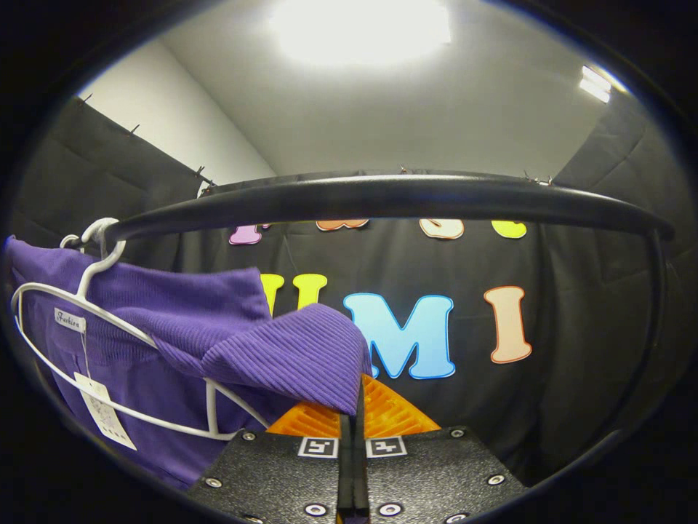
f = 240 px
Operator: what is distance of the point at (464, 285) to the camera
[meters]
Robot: 0.711 meters.
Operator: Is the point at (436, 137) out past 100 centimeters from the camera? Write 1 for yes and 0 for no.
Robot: 1
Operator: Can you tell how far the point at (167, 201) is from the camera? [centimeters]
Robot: 103.1 centimeters.
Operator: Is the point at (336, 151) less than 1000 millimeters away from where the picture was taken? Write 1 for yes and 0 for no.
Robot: 0
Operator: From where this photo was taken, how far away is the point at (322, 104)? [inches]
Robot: 67.2 inches.
